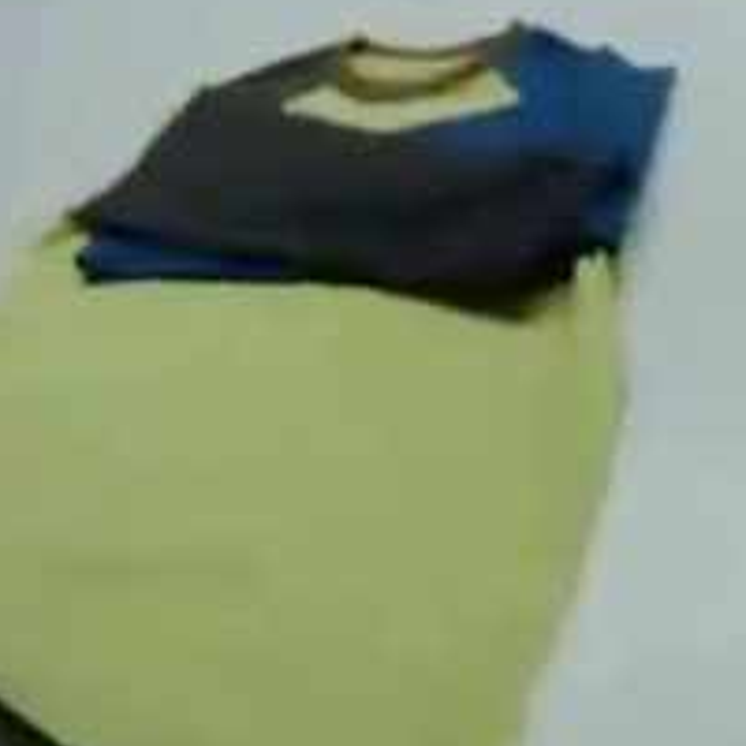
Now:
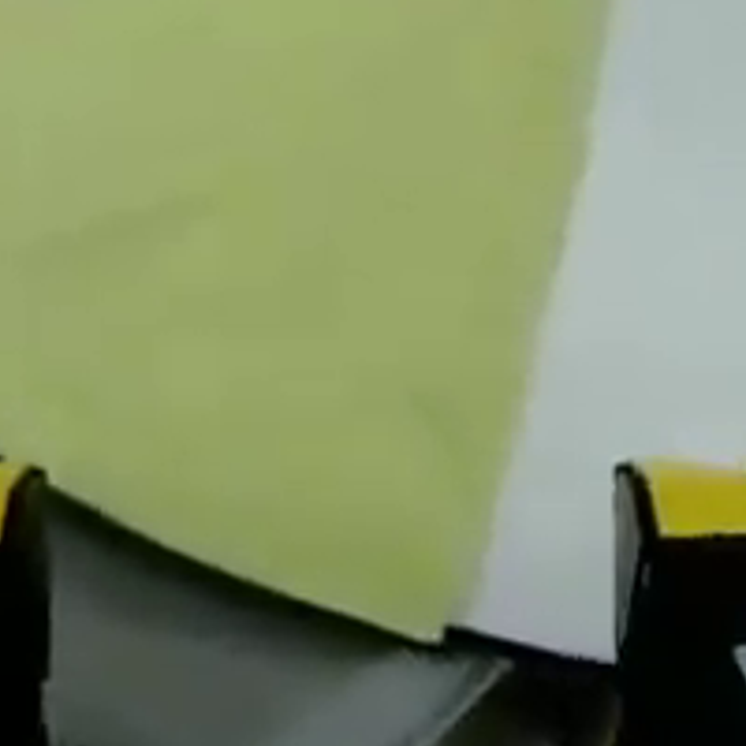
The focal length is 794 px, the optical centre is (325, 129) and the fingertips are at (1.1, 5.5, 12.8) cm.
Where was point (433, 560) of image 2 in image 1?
out of view
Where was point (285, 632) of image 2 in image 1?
out of view
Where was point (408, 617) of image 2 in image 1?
out of view
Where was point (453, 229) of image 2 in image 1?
[472, 604]
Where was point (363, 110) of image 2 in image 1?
[400, 495]
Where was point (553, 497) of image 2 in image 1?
out of view
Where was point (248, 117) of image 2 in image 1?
[295, 483]
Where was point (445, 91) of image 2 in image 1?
[474, 489]
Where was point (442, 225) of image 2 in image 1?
[462, 600]
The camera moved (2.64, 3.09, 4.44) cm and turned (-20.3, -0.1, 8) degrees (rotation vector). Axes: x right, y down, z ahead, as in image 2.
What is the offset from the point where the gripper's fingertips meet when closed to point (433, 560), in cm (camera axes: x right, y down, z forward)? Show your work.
Match in image 1: out of view, so can't triangulate
Depth ≈ 14.9 cm
Right of the camera ≈ 2.3 cm
Down from the camera ≈ 9.1 cm
From the fingertips = (right, down, depth) − fingertips = (2.3, 9.1, 14.9) − (1.1, 5.5, 12.8) = (1.2, 3.6, 2.1) cm
Between the fingers? no
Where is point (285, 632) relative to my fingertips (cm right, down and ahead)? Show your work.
Match in image 1: out of view, so can't triangulate
Depth ≈ 16.1 cm
Right of the camera ≈ -1.0 cm
Down from the camera ≈ 11.9 cm
From the fingertips = (right, down, depth) − fingertips = (-1.0, 11.9, 16.1) − (1.1, 5.5, 12.8) = (-2.1, 6.4, 3.3) cm
Between the fingers? no
